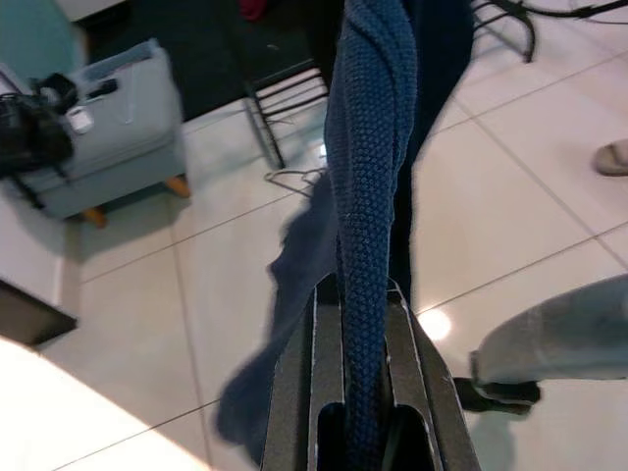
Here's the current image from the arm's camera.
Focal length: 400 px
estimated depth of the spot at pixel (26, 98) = 1.046 m
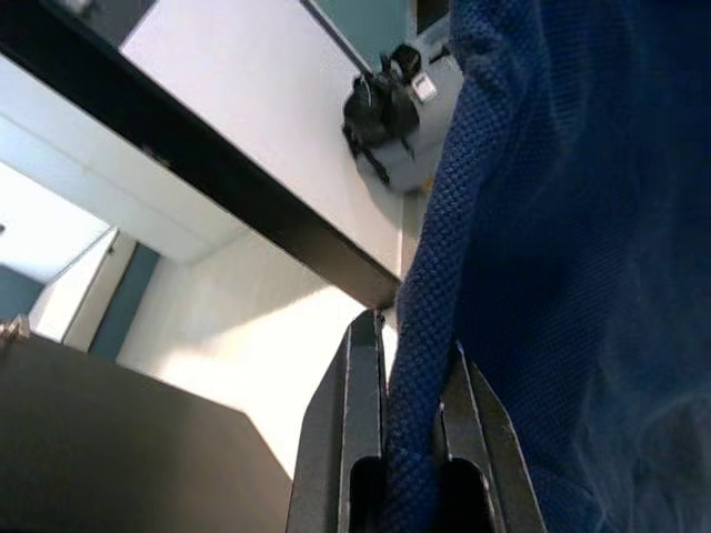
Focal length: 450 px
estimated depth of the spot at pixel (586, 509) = 0.097 m
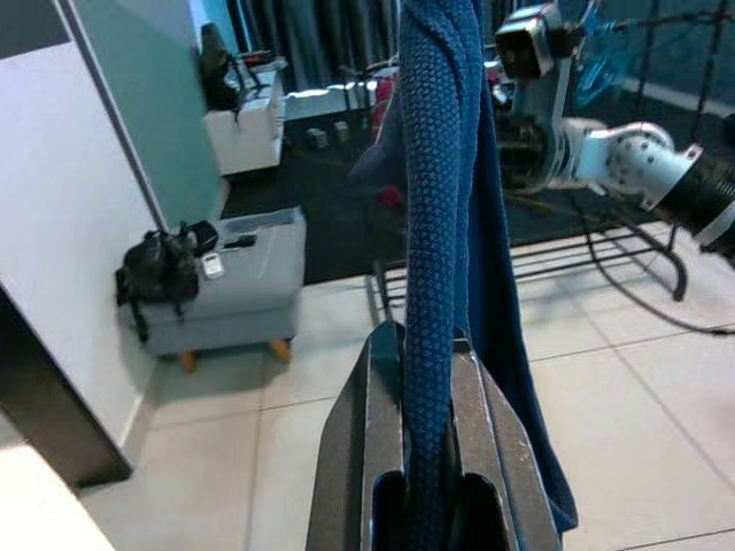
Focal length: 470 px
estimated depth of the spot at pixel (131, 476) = 1.166 m
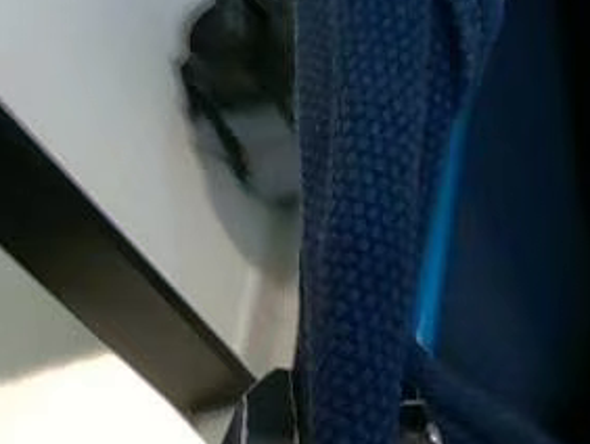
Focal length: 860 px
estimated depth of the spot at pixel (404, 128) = 0.074 m
